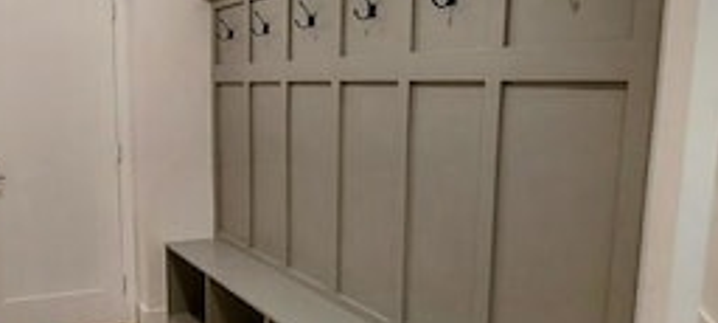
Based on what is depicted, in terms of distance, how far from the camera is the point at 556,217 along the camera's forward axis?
192 cm

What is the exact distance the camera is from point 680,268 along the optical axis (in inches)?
64.5

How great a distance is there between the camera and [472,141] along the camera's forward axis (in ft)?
7.23

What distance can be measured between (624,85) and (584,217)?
1.10 ft

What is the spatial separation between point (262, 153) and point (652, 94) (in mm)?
2189

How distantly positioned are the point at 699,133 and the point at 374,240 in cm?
130

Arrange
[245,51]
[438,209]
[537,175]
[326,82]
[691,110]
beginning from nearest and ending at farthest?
[691,110] < [537,175] < [438,209] < [326,82] < [245,51]

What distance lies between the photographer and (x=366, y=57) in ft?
8.75

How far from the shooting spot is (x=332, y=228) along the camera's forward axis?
9.60 feet

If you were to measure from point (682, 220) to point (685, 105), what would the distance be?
250mm

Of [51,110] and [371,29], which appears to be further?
[51,110]

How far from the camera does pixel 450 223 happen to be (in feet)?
7.51

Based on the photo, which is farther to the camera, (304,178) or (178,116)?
(178,116)

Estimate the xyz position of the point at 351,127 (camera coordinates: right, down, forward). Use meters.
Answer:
(-0.03, -0.12, 2.79)

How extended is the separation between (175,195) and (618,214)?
112 inches

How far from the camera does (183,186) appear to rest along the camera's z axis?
4.06m

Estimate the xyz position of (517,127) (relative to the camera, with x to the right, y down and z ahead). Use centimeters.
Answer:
(43, -9, 203)

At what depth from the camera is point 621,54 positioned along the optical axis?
173cm

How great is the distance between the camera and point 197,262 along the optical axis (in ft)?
11.8

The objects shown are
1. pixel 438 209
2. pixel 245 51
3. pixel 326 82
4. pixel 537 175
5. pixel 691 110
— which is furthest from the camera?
pixel 245 51

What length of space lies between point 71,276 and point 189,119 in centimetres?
112

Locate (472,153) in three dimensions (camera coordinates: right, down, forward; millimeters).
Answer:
(333, -19, 2202)

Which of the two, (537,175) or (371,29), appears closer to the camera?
(537,175)
